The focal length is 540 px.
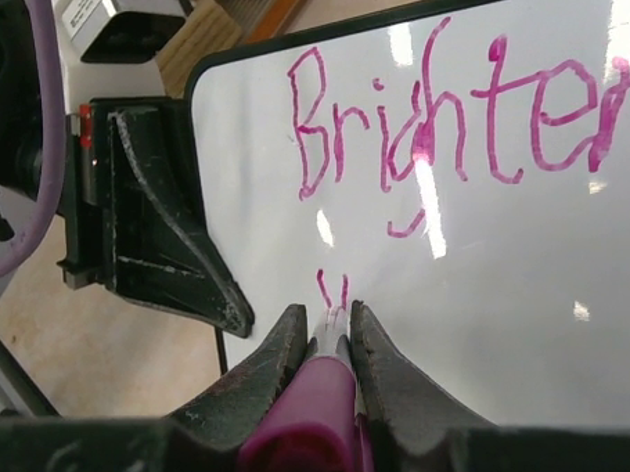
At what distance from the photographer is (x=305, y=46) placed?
21.4cm

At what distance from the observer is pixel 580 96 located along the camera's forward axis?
6.00 inches

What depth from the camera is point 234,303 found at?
0.266 metres

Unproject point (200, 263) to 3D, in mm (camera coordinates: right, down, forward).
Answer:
(-56, 14, 271)

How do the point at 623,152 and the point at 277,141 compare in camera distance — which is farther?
the point at 277,141

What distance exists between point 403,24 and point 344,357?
0.123m

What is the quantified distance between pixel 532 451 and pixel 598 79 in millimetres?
146

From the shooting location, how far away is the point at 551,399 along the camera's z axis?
0.554 ft

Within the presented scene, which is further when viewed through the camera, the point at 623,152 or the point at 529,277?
the point at 529,277

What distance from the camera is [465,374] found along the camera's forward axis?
0.190m

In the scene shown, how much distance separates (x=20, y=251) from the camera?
213mm

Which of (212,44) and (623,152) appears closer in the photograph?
(623,152)

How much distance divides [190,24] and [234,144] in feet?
1.096

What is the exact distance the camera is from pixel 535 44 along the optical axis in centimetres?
15.8

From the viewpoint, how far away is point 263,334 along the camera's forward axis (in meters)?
0.265

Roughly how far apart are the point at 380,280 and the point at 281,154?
69mm

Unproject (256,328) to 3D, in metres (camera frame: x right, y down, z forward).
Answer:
(-0.028, 0.046, 0.268)

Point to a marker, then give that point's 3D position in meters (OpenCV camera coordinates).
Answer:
(312,439), at (0.000, 0.024, 0.064)
